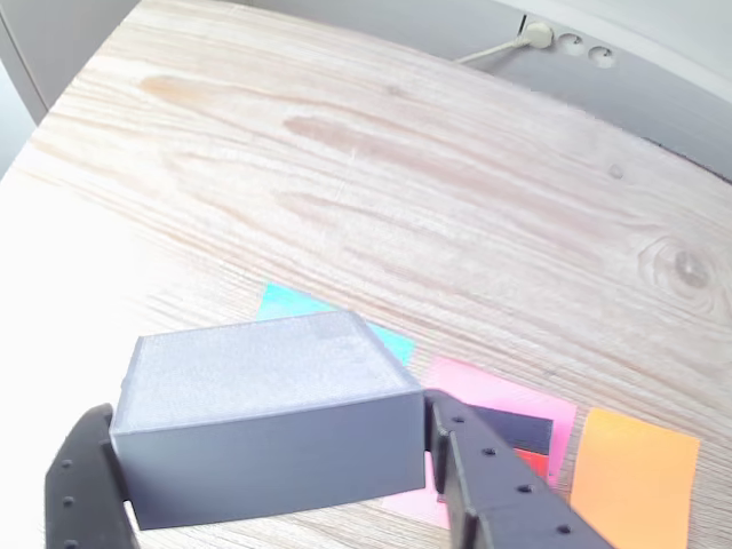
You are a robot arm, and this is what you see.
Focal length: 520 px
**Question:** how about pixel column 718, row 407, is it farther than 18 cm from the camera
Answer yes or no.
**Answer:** yes

